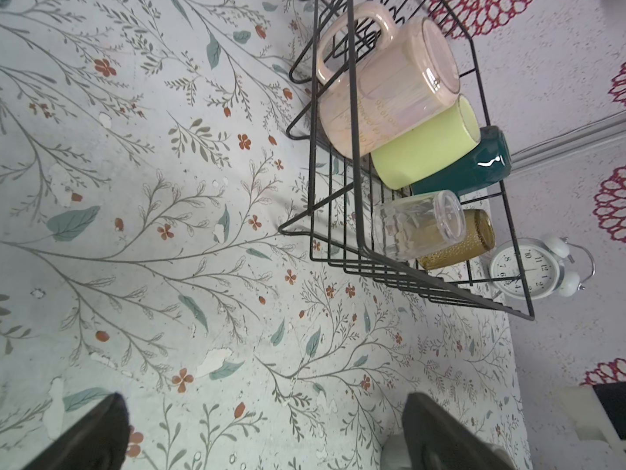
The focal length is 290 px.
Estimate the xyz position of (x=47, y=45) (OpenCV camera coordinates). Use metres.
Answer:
(-0.187, -0.126, 0.183)

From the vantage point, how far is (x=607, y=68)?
2.143ft

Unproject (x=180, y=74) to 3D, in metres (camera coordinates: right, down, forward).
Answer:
(-0.122, -0.137, 0.256)

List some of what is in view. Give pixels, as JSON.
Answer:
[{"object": "black wire dish rack", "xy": [419, 296]}]

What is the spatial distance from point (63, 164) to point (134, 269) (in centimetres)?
8.0

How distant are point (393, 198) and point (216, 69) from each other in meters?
0.269

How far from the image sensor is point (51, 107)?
0.579 feet

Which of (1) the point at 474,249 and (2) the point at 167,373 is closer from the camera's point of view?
(2) the point at 167,373

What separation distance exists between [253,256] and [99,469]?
20.2 centimetres

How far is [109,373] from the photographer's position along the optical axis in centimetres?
16.7

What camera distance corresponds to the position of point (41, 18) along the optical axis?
184mm

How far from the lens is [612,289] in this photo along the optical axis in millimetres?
685

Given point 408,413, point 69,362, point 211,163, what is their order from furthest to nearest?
1. point 211,163
2. point 69,362
3. point 408,413

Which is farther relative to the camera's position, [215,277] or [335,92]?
[335,92]

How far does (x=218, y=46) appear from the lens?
0.973ft

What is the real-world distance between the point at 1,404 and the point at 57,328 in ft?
0.135

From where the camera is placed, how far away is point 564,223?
77.0 centimetres

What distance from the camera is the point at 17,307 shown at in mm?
142
